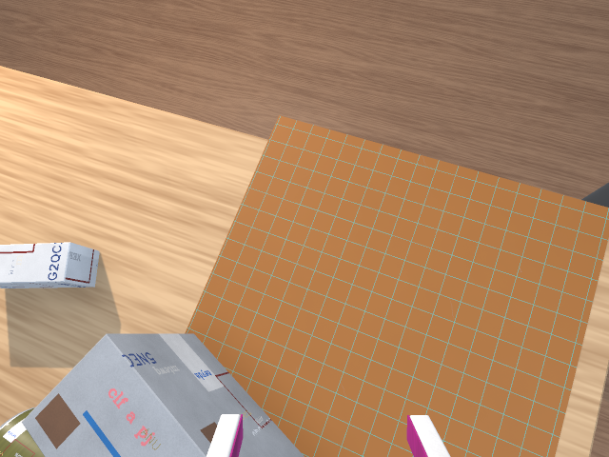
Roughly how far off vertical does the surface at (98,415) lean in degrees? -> 90
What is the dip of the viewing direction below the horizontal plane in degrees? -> 73
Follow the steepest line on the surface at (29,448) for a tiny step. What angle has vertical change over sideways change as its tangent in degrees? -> 39
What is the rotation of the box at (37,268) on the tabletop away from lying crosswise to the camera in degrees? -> 0
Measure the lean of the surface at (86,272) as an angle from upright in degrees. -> 0
